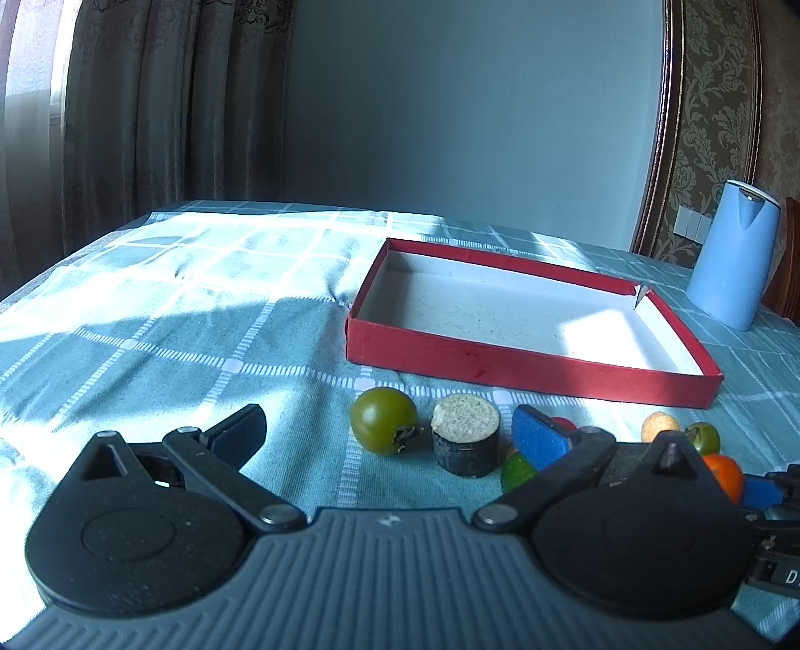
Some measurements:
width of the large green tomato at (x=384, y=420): 33 mm.
